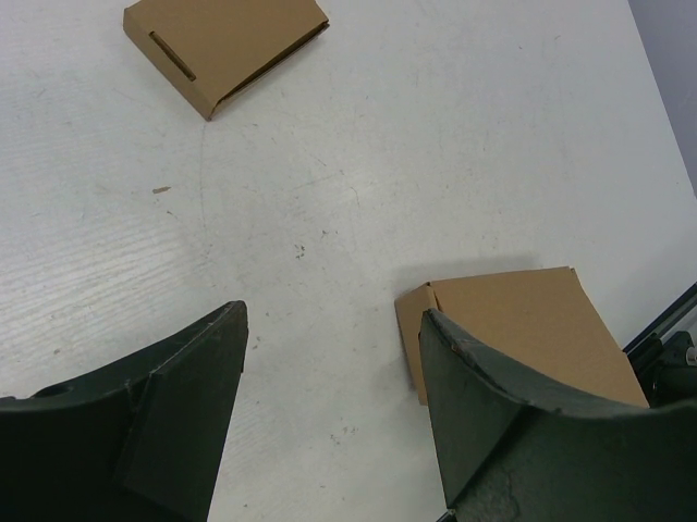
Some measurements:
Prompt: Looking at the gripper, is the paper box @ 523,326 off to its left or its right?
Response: right

